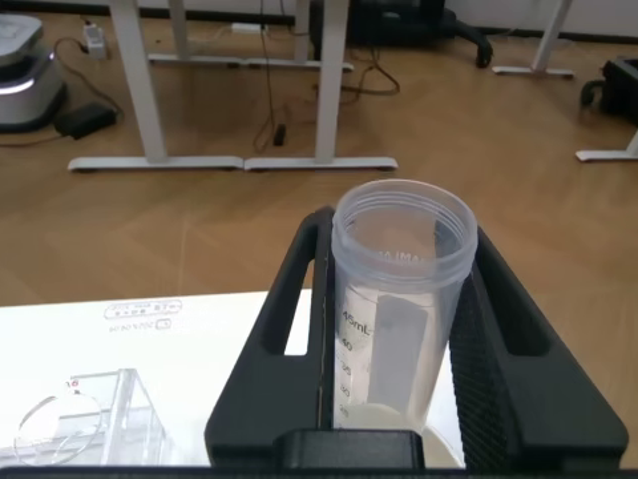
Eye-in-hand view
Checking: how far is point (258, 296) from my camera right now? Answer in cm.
about 32.1 centimetres
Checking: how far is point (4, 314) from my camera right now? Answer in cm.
about 30.0 centimetres
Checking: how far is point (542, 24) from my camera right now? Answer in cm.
about 304.6 centimetres
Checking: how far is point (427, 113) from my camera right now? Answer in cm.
about 208.4 centimetres
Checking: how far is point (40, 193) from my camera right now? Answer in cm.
about 147.9 centimetres
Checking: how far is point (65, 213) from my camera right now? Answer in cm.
about 141.7 centimetres
